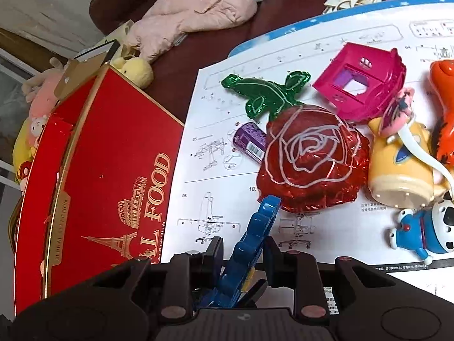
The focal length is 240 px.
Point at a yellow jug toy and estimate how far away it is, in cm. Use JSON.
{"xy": [400, 166], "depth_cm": 18.2}
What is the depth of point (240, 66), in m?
0.440
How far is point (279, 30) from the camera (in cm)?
42.2
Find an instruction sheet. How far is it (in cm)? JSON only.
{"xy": [211, 176], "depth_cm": 37.8}
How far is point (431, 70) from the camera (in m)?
0.197
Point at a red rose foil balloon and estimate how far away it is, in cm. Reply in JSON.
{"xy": [311, 163], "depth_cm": 22.0}
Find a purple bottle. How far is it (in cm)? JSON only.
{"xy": [250, 141], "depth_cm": 30.7}
